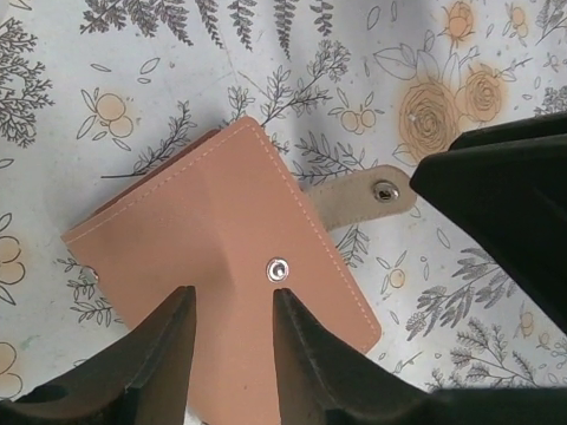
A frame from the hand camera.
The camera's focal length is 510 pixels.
Find the distance between the spot at pixel (x=397, y=221) and the camera. Round it.
roughly 25 cm

What's the extra depth of the spot at pixel (x=487, y=93) beyond the spot at pixel (x=23, y=196)? Round it.
roughly 11 cm

From where the camera stands, is the spot at pixel (x=230, y=307) or the spot at pixel (x=560, y=70) closer?
the spot at pixel (x=230, y=307)

